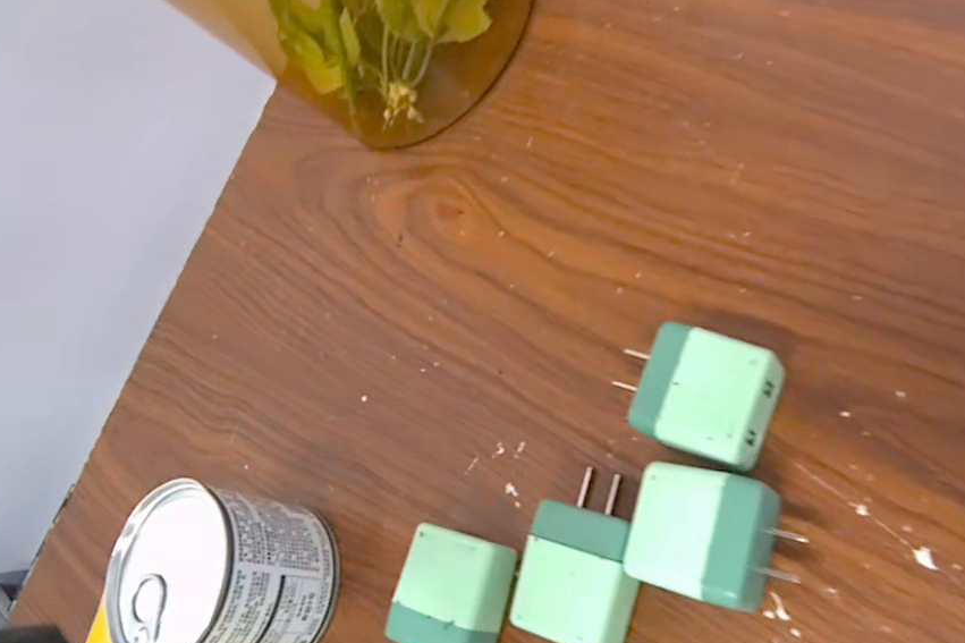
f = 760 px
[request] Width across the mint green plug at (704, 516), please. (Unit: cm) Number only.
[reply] 5.1
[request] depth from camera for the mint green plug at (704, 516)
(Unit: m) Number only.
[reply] 0.272
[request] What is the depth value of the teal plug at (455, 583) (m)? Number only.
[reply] 0.312
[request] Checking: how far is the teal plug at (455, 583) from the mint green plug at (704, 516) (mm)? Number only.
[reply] 109
